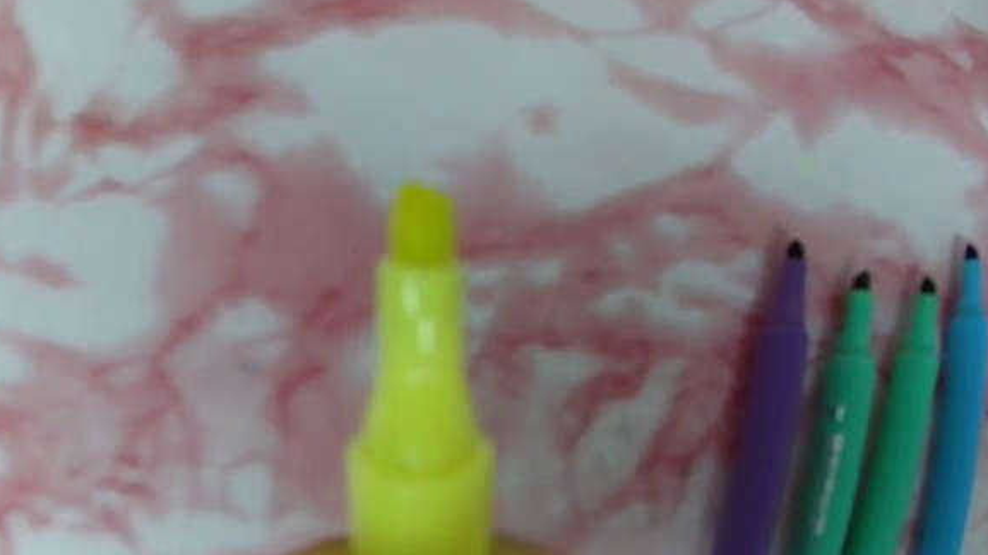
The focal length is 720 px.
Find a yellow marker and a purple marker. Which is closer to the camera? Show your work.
Yellow marker: at (420, 461), depth ~ 6.6 cm
Purple marker: at (759, 478), depth ~ 15.8 cm
Comparison: 6.6 < 15.8
Closer to the camera: yellow marker
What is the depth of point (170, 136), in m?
0.187
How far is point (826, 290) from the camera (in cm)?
18.3
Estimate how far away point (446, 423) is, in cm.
6.7
